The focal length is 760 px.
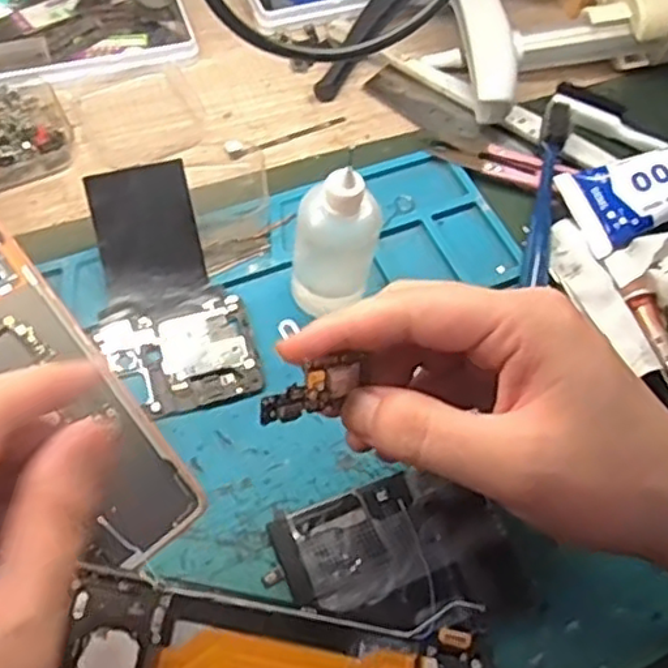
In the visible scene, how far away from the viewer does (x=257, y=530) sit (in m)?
0.303

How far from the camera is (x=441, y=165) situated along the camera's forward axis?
39.8 centimetres

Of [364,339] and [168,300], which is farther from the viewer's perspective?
[168,300]

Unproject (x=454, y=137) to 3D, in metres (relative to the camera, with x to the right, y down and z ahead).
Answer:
(0.066, -0.107, 0.409)

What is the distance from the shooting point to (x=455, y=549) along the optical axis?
29.9 cm

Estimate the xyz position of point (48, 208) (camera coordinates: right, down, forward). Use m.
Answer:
(-0.142, -0.063, 0.368)

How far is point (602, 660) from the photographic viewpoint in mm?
292

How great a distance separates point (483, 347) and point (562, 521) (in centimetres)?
5.5

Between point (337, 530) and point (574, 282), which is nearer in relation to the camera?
point (337, 530)

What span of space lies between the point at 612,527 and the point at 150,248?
21.7 cm

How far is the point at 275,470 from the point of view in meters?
0.314

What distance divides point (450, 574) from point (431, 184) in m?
0.193

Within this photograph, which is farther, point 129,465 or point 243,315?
point 243,315

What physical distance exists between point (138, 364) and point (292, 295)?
76mm

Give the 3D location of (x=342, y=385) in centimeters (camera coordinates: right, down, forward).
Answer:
(0.3, 1.7, 25.8)

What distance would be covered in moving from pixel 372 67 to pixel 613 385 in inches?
10.72

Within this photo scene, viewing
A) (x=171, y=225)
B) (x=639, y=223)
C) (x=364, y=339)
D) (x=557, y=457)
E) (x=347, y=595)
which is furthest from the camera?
(x=639, y=223)

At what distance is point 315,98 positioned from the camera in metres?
0.420

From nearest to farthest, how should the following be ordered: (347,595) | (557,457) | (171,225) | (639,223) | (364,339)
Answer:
(557,457)
(364,339)
(347,595)
(171,225)
(639,223)

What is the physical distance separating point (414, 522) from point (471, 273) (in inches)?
4.95

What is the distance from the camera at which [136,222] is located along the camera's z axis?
335 mm

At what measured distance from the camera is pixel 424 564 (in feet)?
0.966

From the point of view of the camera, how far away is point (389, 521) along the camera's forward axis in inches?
11.86
